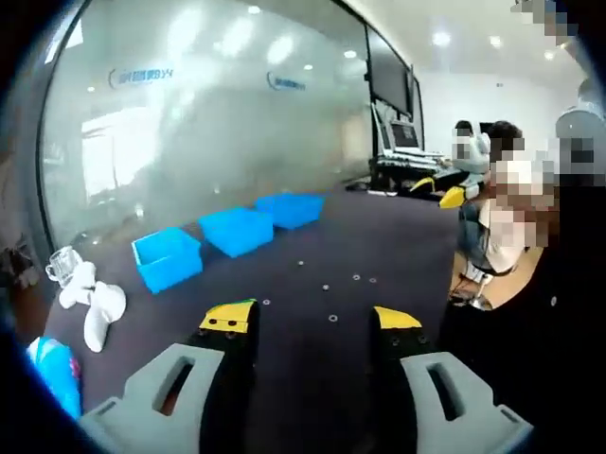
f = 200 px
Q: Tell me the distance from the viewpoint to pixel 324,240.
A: 0.420 meters
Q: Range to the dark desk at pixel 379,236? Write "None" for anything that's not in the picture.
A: 0.411 meters
